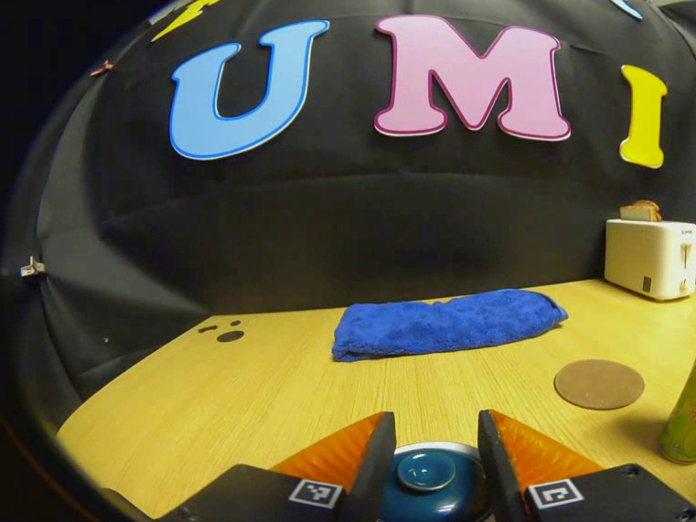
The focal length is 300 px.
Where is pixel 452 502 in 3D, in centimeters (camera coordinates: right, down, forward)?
(3.1, 10.8, 7.2)

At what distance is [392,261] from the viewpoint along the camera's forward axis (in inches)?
20.90

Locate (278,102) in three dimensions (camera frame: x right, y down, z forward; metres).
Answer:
(-0.144, -0.308, 0.437)

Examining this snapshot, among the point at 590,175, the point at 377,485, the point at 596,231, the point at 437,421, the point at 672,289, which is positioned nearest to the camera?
the point at 377,485

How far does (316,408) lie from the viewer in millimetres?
263

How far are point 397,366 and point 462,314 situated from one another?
0.462 feet

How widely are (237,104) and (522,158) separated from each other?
533 millimetres

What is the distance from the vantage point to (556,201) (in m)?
0.449

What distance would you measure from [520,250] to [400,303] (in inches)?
10.42

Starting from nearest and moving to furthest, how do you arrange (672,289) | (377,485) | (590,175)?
1. (377,485)
2. (672,289)
3. (590,175)

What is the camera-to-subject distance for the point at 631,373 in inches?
6.69

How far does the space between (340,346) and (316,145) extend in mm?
363

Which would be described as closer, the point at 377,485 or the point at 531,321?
the point at 377,485

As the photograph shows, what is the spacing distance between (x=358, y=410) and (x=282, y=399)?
0.303 ft

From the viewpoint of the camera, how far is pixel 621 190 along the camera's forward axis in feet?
1.328

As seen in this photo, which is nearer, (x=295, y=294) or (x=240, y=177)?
(x=240, y=177)

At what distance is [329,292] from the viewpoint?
57.3 cm

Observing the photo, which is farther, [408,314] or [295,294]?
[295,294]

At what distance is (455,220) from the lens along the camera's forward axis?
490 millimetres

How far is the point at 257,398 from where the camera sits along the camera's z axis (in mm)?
294

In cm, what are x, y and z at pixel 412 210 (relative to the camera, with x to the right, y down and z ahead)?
(10.8, -10.0, 49.3)

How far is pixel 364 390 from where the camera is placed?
28.4 cm

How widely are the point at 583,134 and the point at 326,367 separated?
65.0 centimetres
